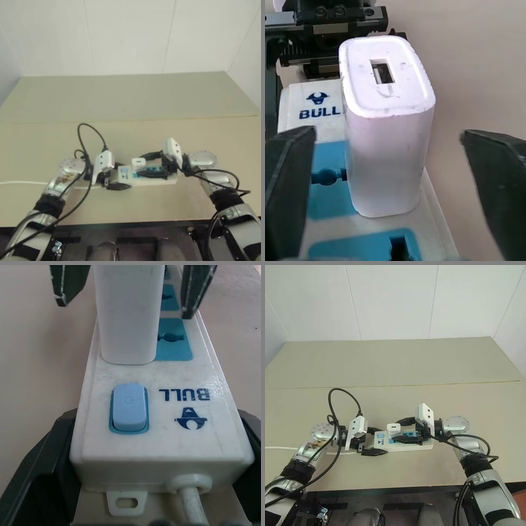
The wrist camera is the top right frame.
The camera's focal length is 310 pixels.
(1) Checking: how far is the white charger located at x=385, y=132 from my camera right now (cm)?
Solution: Approximately 9.4 cm.
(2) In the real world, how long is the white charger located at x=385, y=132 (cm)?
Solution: It's about 6.8 cm long.
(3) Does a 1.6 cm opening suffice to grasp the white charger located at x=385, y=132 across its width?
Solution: Nope
